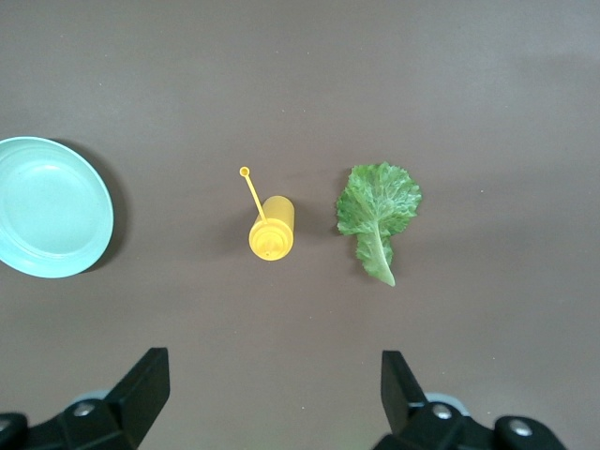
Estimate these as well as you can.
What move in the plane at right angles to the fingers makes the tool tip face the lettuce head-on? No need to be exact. Right: 0.12 m / up: 0.06 m.
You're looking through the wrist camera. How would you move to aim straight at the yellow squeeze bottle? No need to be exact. Left: 0.02 m / up: 0.03 m.
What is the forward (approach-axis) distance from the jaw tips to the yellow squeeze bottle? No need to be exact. 0.22 m.
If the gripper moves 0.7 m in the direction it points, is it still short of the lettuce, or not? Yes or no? No.
